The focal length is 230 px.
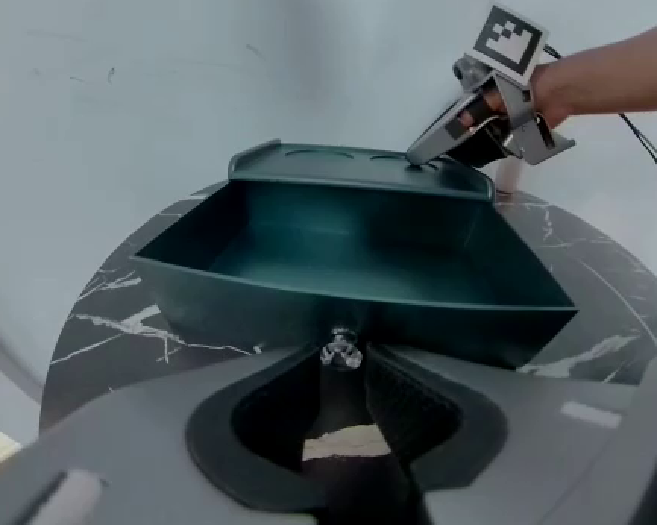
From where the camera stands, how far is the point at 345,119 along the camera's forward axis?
587mm

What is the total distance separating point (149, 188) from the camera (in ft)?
0.971

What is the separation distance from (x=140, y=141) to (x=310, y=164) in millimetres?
269

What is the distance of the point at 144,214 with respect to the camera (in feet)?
1.003

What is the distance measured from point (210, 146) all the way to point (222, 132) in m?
0.034

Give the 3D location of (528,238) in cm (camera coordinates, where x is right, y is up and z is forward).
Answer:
(28.5, 2.7, 25.7)

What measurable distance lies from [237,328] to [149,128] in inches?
13.10

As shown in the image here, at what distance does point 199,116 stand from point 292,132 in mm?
218

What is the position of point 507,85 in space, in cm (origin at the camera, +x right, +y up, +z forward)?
(16.1, 15.6, 13.4)

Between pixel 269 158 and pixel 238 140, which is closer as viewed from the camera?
pixel 269 158

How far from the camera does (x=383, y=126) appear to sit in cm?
60.4

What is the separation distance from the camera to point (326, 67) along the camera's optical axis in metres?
0.446

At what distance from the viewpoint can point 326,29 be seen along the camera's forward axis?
0.384 m

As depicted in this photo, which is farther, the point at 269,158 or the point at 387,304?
the point at 269,158

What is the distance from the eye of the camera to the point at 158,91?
23.5cm

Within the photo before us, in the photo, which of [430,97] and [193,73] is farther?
[430,97]

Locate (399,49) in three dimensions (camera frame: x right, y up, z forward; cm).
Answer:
(18.8, 58.2, 45.1)

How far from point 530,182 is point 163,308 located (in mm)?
735

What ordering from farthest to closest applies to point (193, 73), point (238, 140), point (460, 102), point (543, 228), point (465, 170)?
point (238, 140)
point (543, 228)
point (193, 73)
point (465, 170)
point (460, 102)

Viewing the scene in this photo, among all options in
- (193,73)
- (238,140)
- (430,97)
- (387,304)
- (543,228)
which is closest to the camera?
(387,304)

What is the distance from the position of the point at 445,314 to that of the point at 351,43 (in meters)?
0.713

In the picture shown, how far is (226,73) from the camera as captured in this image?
0.971 ft

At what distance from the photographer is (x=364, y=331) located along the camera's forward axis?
0.112m
